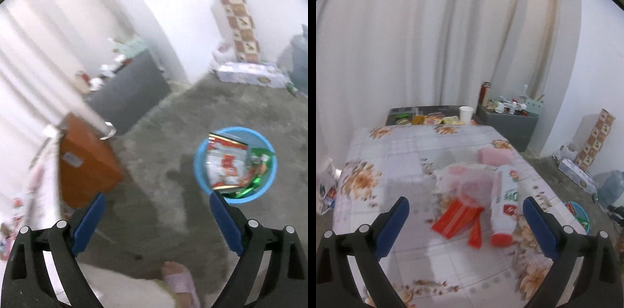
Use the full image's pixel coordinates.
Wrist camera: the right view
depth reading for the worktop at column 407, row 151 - 0.443 m
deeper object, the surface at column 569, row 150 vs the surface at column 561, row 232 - The surface at column 569, row 150
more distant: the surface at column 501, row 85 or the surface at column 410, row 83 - The surface at column 501, row 85
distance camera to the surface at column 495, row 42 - 0.949 m
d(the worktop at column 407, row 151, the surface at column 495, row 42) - 1.142 m
